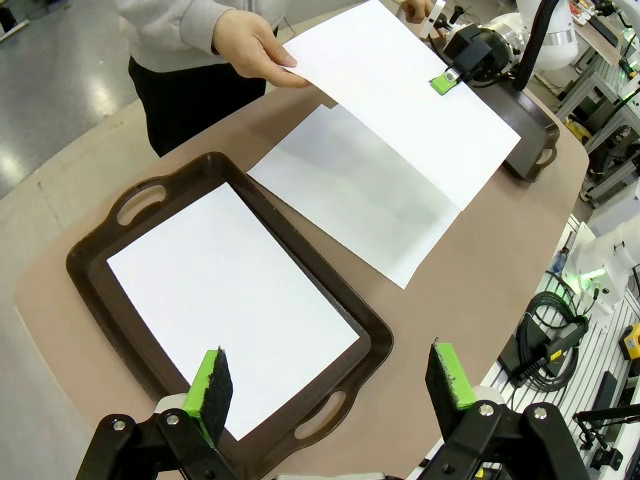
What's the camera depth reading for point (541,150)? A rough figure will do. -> 71 cm
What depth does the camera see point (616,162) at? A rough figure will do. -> 187 cm
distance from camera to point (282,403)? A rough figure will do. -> 42 cm
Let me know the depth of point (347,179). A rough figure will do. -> 57 cm
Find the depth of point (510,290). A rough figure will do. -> 56 cm
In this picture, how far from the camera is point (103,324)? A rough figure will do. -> 40 cm
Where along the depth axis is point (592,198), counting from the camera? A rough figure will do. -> 187 cm
